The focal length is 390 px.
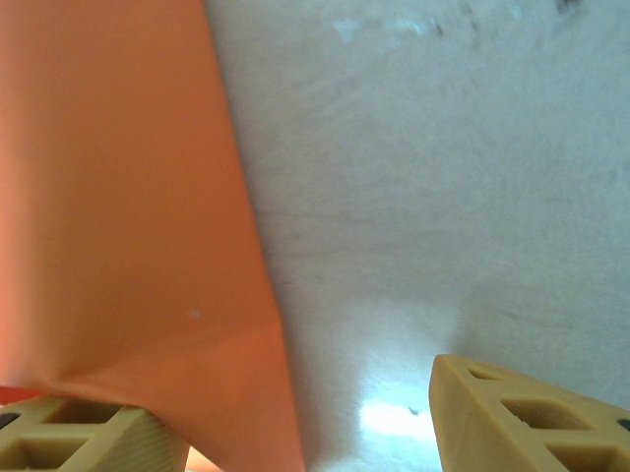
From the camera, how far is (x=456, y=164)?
94mm

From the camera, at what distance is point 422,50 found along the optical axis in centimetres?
9.4

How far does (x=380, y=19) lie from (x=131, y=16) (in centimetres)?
6.4

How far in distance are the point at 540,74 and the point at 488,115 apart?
13mm

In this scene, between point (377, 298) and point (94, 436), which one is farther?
point (377, 298)

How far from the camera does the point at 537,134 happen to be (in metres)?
0.09

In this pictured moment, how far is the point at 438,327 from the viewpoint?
102mm

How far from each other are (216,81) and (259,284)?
62 mm

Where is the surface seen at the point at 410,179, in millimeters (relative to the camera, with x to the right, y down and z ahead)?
(25, -14, 100)

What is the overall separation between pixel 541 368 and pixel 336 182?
69mm

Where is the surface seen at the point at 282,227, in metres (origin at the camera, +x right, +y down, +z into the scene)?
(-0.009, -0.002, 0.119)

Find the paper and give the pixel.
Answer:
(118,196)

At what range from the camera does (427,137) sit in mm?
97

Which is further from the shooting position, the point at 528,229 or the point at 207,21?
the point at 207,21

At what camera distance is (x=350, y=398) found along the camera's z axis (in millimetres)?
116

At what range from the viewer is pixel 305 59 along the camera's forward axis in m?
0.11

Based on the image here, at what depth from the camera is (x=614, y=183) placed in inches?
3.20

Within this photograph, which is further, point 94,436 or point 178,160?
point 178,160
